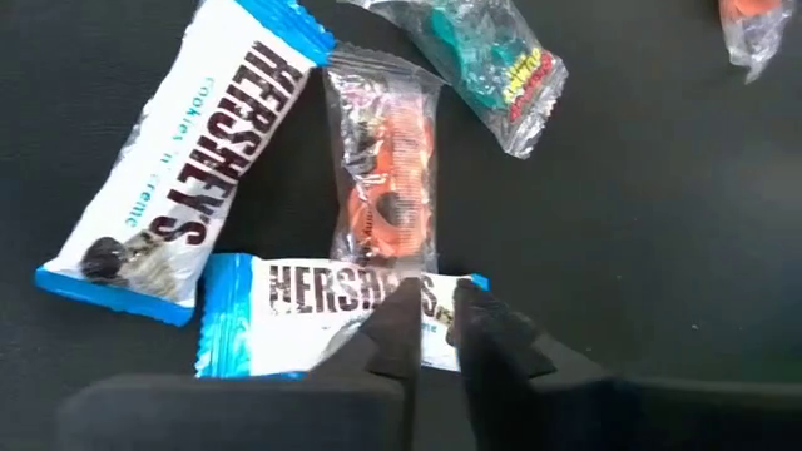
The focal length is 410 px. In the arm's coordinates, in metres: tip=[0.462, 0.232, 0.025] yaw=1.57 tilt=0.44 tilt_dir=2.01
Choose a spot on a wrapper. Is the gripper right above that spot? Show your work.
Wrapper: pixel (357, 295)
Where the gripper would land: (397, 271)
Gap right in the picture ≈ -0.018 m
Gap up in the picture ≈ -0.002 m
Picture right, in the arm's axes = (cos(yaw), sin(yaw)) = (cos(1.57), sin(1.57)) = (0.001, 1.000)
Picture up, in the arm's axes = (-sin(yaw), cos(yaw)) = (-1.000, 0.001)
Move = gap right * picture right + gap up * picture up = -0.018 * (0.001, 1.000) + (-0.002) * (-1.000, 0.001) = (0.002, -0.018) m
New position = tip + move = (0.462, 0.232) + (0.002, -0.018) = (0.464, 0.214) m
Length of the move = sqrt(0.002^2 + (-0.018)^2) = 0.018 m
Lined up (within 0.02 m)? 0.018 < 0.02, so yes
